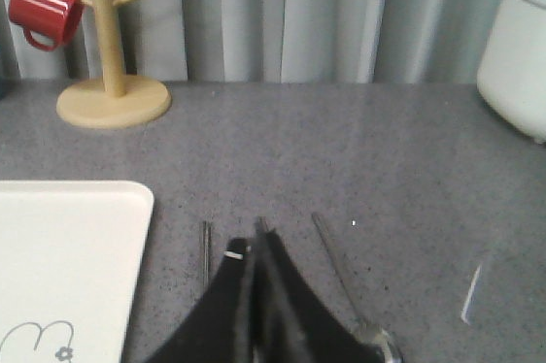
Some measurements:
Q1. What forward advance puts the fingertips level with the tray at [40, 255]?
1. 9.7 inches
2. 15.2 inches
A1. 1. 9.7 inches

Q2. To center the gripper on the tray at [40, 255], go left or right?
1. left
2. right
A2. 1. left

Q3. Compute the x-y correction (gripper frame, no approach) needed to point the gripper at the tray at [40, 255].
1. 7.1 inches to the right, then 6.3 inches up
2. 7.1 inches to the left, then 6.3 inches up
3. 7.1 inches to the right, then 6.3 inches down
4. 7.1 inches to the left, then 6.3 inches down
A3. 4. 7.1 inches to the left, then 6.3 inches down

